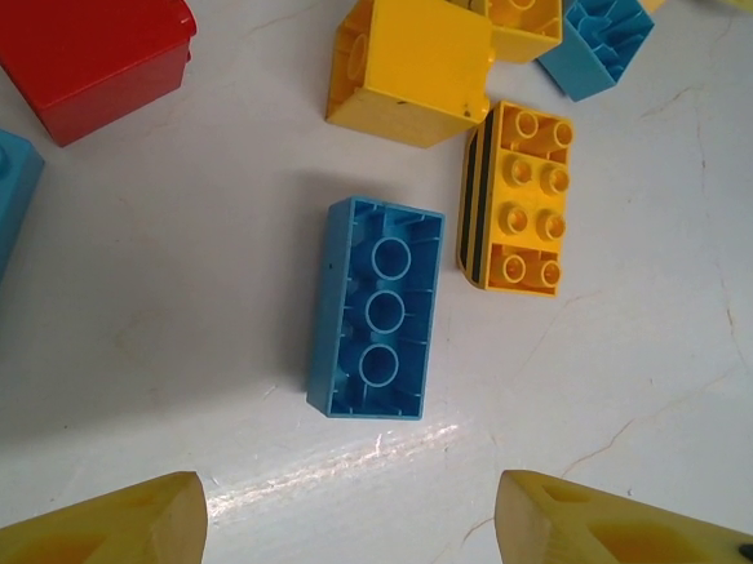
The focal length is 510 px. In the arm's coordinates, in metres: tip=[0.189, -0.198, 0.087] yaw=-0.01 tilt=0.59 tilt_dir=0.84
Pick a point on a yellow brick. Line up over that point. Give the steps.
Yellow brick: at (411, 58)
Where the gripper would land: (256, 417)
Offset right in the image ~ 0.036 m
Offset up in the image ~ 0.103 m
Image right, in the arm's axes = (cos(yaw), sin(yaw)) = (cos(-0.01), sin(-0.01)) = (1.000, -0.010)
Image up, in the arm's axes = (-sin(yaw), cos(yaw)) = (0.010, 1.000)
Move = offset right * image right + offset up * image up = 0.036 * (1.000, -0.010) + 0.103 * (0.010, 1.000) = (0.037, 0.103) m
Target = tip + move = (0.189, -0.198) + (0.037, 0.103) = (0.226, -0.095) m
Distance to move = sqrt(0.037**2 + 0.103**2) = 0.109 m
Lined up before the move (within 0.02 m)? 0.109 >= 0.02, so no
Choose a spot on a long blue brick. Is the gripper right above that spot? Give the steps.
Long blue brick: at (603, 31)
Where the gripper would land: (256, 417)
Offset right in the image ~ 0.131 m
Offset up in the image ~ 0.137 m
Image right, in the arm's axes = (cos(yaw), sin(yaw)) = (cos(-0.01), sin(-0.01)) = (1.000, -0.010)
Image up, in the arm's axes = (-sin(yaw), cos(yaw)) = (0.010, 1.000)
Move = offset right * image right + offset up * image up = 0.131 * (1.000, -0.010) + 0.137 * (0.010, 1.000) = (0.132, 0.136) m
Target = tip + move = (0.189, -0.198) + (0.132, 0.136) = (0.321, -0.062) m
Distance to move = sqrt(0.132**2 + 0.136**2) = 0.190 m
Lined up (within 0.02 m)? 0.190 >= 0.02, so no
